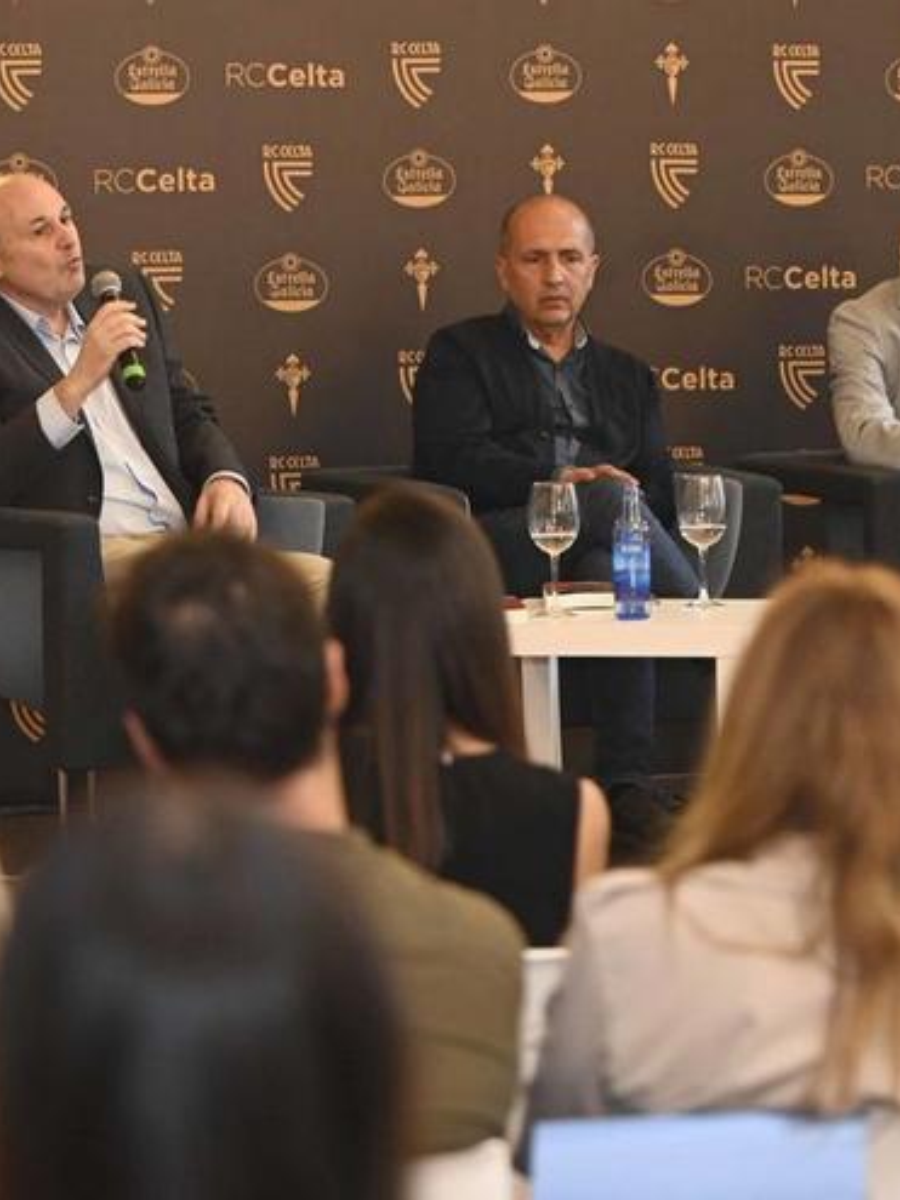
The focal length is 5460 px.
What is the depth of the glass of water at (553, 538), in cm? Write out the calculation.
Edges: (553, 480), (553, 613)
Real size ≈ 23.8 cm
Apparent size = 613 - 480 = 133 px
Depth = focal length * real size / apparent size = 5460 * 23.8 / 133 = 977.1 cm
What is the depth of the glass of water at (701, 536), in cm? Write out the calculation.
Edges: (700, 472), (700, 604)
Real size ≈ 23.9 cm
Apparent size = 604 - 472 = 132 px
Depth = focal length * real size / apparent size = 5460 * 23.9 / 132 = 988.6 cm
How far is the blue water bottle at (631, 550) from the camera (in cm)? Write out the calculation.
Edges: (631, 479), (630, 621)
Real size ≈ 25.2 cm
Apparent size = sqrt((631 - 630)^2 + (621 - 479)^2) = 142 px
Depth = focal length * real size / apparent size = 5460 * 25.2 / 142 = 969.0 cm
